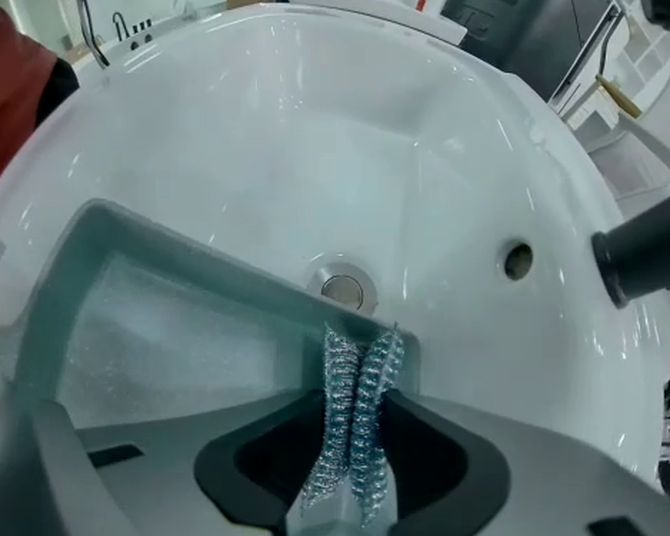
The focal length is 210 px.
[INFO] real distance the spot at (x=409, y=418) to the spot at (x=339, y=113): 287mm.
[INFO] the spot at (x=337, y=283) to the spot at (x=279, y=305) straight line: 59mm.
[INFO] measured depth of the spot at (x=345, y=103): 224mm.
[INFO] the spot at (x=339, y=113)-the spot at (x=180, y=295) closer to camera: The spot at (x=180, y=295).
[INFO] depth reading for the spot at (x=222, y=288): 107mm.
[INFO] lens-to-spot at (x=279, y=305) distance: 118mm.
[INFO] estimated 3D distance, the spot at (x=345, y=103) to the spot at (x=180, y=295): 254mm.
